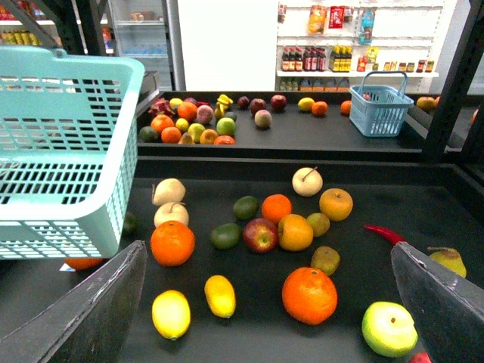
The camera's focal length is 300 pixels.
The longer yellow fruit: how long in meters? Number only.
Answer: 0.084
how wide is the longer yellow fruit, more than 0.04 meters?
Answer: yep
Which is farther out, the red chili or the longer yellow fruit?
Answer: red chili
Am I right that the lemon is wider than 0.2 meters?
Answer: nope
